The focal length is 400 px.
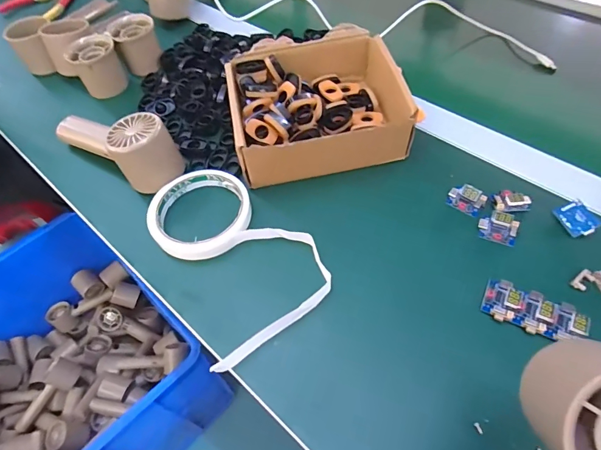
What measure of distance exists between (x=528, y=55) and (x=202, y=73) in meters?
0.404

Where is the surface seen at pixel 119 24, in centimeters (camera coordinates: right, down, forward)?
(-22.3, -24.8, 48.8)

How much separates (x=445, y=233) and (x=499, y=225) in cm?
4.3

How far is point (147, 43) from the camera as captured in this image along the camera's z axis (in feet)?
1.613

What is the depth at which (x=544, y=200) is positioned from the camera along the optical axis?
0.346 m

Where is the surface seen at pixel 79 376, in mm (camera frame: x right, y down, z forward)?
(-475, 325, 848)

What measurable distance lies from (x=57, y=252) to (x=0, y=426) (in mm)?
366

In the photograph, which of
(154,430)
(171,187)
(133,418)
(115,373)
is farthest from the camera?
(115,373)

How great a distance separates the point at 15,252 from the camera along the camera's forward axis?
832 mm

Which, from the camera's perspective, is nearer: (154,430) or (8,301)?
(154,430)

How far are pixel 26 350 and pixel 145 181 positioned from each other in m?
0.778

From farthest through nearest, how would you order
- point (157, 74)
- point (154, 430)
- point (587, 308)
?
point (154, 430) > point (157, 74) > point (587, 308)

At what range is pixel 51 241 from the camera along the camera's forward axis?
0.877 meters

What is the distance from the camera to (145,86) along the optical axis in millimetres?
488

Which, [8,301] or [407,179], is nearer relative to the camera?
[407,179]

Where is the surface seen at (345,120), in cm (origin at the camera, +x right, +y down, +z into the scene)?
(4.6, -10.7, 40.5)

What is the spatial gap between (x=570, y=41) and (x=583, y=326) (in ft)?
7.588

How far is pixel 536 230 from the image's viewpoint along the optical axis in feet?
1.111

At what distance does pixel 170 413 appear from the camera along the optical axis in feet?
2.385

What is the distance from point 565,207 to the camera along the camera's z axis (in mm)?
337

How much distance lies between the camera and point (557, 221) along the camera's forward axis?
0.336 meters

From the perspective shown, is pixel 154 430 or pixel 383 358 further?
pixel 154 430

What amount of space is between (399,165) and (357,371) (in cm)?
20.1
